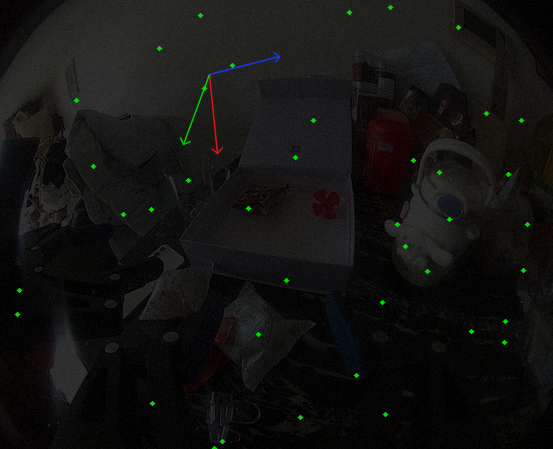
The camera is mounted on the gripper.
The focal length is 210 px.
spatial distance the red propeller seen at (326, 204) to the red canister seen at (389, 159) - 0.166 meters
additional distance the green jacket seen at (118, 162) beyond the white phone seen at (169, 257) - 0.327 meters
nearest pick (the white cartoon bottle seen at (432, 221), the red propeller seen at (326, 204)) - The white cartoon bottle
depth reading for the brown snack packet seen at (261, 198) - 0.346 meters
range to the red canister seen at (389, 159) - 0.350 meters
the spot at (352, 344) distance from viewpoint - 0.066 meters
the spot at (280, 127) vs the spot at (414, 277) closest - The spot at (414, 277)
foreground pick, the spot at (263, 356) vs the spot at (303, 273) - The spot at (263, 356)
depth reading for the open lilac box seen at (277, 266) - 0.248 meters
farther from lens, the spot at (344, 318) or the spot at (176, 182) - The spot at (176, 182)
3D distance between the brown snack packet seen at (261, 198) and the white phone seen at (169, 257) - 0.181 meters
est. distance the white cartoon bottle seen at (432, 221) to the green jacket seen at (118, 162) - 0.967 meters
